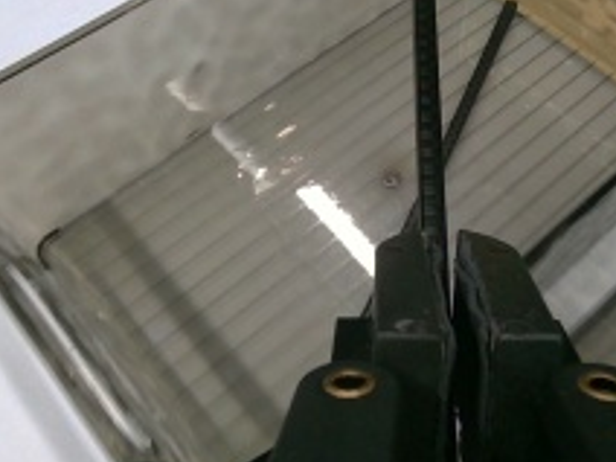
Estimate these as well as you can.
> How big is the depth gap between point 326,353 and point 364,446? (Unit: millimetres) Just the number.
170
> Which is closest to the camera between point 77,428 and point 187,126?
point 77,428
> ok so point 68,222 and point 530,315, which one is further away from the camera in this shot
point 68,222
> Please tell me the depth of point 4,190 as seen from the camera. (Unit: millimetres) Just the number.
235
